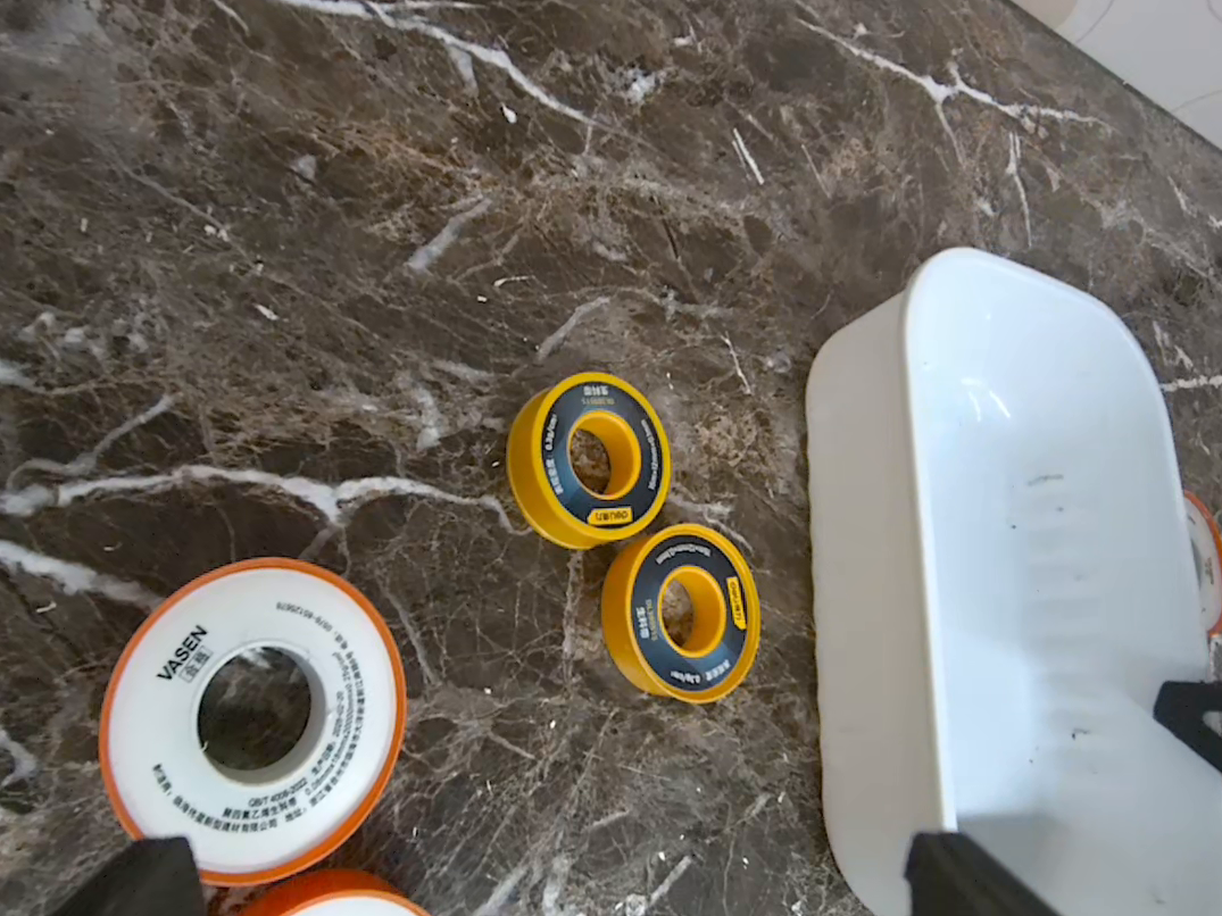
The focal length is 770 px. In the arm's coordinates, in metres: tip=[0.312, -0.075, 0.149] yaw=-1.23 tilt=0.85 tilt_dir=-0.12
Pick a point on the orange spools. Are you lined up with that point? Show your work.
Orange spools: pixel (254, 716)
Where the gripper would land if it went straight down: (337, 763)
Offset right in the image: about -0.018 m
Offset up in the image: about 0.011 m
Image right, in the arm's axes = (cos(yaw), sin(yaw)) = (cos(-1.23), sin(-1.23)) = (0.334, -0.942)
Image up, in the arm's axes = (-sin(yaw), cos(yaw)) = (0.942, 0.334)
Move = offset right * image right + offset up * image up = -0.018 * (0.334, -0.942) + 0.011 * (0.942, 0.334) = (0.004, 0.021) m
Goal = tip + move = (0.312, -0.075) + (0.004, 0.021) = (0.316, -0.054) m
Distance to move = sqrt(0.004^2 + 0.021^2) = 0.021 m
Lined up (within 0.02 m)? 0.021 >= 0.02, so no
